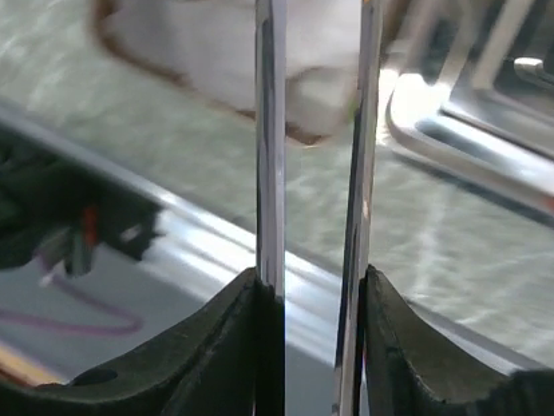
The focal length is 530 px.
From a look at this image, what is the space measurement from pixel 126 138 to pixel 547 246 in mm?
350

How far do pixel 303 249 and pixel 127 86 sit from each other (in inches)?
7.70

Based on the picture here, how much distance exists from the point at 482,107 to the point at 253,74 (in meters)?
0.160

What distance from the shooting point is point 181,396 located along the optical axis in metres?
0.070

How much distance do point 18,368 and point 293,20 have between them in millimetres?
521

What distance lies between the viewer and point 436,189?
0.374 meters

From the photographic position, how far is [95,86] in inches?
17.93

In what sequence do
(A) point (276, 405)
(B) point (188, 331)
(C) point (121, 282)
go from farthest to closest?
(C) point (121, 282)
(A) point (276, 405)
(B) point (188, 331)

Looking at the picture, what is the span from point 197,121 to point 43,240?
0.165 metres

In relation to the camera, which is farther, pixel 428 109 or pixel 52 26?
pixel 52 26

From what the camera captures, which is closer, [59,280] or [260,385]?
[260,385]

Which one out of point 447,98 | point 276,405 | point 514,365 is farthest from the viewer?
point 514,365

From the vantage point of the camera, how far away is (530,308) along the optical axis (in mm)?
383

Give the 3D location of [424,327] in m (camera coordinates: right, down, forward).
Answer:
(0.028, 0.023, 0.097)

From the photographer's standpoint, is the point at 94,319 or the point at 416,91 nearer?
the point at 416,91

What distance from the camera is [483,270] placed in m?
0.386

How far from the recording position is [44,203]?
452 millimetres

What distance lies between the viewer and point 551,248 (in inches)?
14.10

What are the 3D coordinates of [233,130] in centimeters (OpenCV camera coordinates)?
(-3.3, -6.1, 42.1)

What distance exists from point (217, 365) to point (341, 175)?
0.321 metres

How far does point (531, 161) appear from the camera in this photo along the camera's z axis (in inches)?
13.39

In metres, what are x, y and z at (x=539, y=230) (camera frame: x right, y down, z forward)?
(0.187, 0.016, 0.356)

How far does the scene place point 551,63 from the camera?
0.313m
